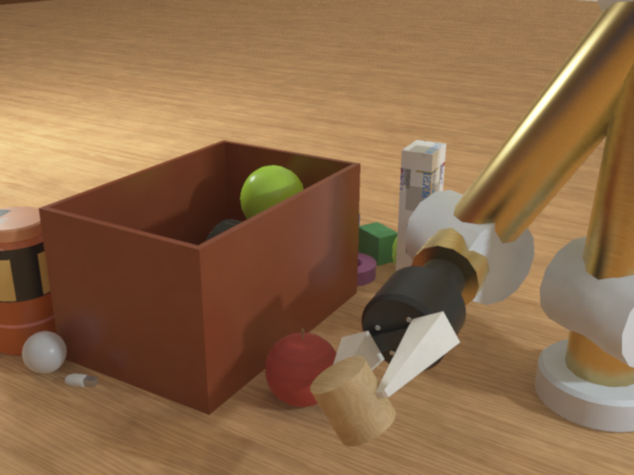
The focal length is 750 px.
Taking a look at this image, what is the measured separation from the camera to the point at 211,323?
68.4cm

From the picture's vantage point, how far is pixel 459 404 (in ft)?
2.391

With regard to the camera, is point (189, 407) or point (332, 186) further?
point (332, 186)

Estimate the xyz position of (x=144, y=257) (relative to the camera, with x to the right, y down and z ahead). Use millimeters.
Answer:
(-157, 18, 685)

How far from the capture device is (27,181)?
1358 millimetres

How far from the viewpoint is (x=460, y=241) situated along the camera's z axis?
72.8 centimetres

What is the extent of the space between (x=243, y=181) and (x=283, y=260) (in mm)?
232

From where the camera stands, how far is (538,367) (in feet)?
2.423

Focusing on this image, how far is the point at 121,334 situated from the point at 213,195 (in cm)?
28.4

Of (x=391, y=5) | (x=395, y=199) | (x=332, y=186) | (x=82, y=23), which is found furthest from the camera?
(x=391, y=5)

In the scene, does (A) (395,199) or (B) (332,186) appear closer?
(B) (332,186)

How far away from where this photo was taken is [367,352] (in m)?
0.656

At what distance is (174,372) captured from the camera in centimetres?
71.7

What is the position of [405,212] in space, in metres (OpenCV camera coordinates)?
(0.102, -0.029, 0.868)

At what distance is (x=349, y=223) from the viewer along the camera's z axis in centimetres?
89.3

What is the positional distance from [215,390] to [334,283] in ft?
0.756

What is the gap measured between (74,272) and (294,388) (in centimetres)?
24.7

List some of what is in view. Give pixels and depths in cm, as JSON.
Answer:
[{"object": "block", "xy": [376, 242], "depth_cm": 101.7}, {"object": "cylinder", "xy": [353, 401], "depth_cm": 56.2}]
